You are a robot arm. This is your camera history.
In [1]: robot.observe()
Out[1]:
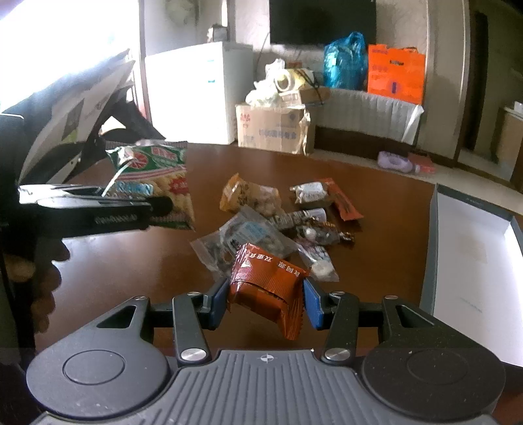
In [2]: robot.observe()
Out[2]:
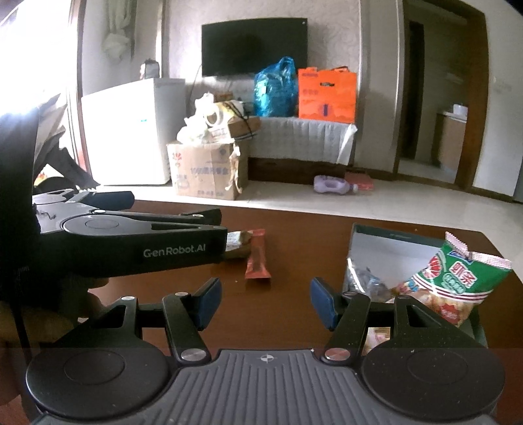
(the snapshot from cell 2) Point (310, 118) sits 171cm from the camera.
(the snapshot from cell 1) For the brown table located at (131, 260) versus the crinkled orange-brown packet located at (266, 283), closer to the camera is the crinkled orange-brown packet.
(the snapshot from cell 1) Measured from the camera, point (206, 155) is 55cm away.
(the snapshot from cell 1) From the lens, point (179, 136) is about 215cm away.
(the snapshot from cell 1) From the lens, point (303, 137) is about 145cm away.
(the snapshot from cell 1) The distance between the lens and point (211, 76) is 168cm.
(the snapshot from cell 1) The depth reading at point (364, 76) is 154cm.
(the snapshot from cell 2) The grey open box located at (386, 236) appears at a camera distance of 36cm.
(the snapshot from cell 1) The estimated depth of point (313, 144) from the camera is 181cm.
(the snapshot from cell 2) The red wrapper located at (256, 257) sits 35cm from the camera.
